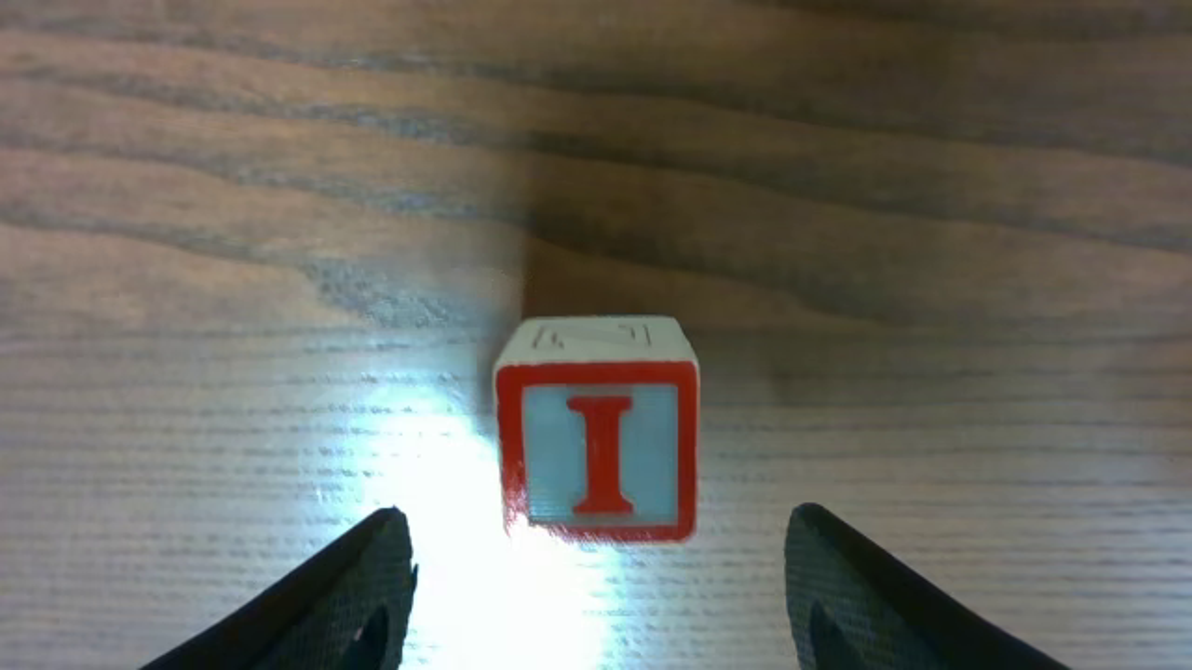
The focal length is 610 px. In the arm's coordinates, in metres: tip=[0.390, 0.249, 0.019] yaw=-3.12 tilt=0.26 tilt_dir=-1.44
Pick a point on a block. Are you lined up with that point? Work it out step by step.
Block: pixel (598, 373)
Going straight down, the gripper lands at: (589, 553)
Error right in the picture ≈ 0.001 m
Error up in the picture ≈ 0.030 m
Picture right, in the arm's axes = (cos(yaw), sin(yaw)) = (cos(-3.12), sin(-3.12)) = (-1.000, -0.022)
Picture up, in the arm's axes = (-sin(yaw), cos(yaw)) = (0.022, -1.000)
Move = error right · picture right + error up · picture up = 0.001 · (-1.000, -0.022) + 0.030 · (0.022, -1.000) = (0.000, -0.030) m
Target = tip + move = (0.390, 0.249) + (0.000, -0.030) = (0.390, 0.219) m
Length of the move = √(0.000² + (-0.030)²) = 0.030 m
Lined up (within 0.02 m)? 0.030 ≥ 0.02, so no
